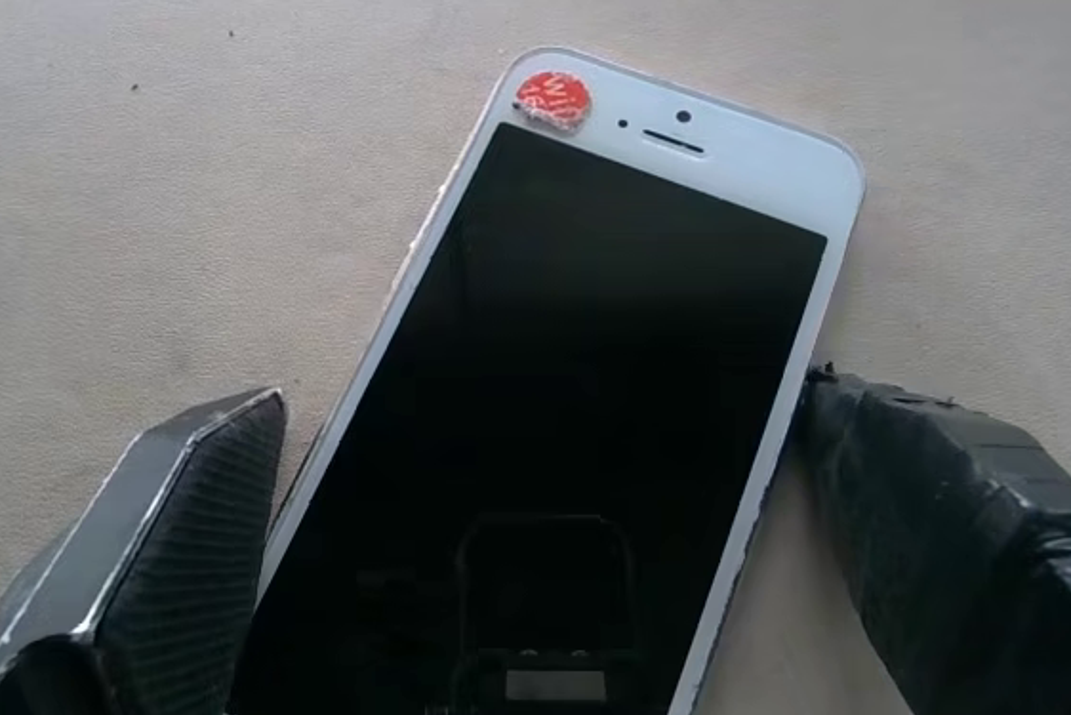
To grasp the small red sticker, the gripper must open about 11 mm.
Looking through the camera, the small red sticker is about 121 mm away.
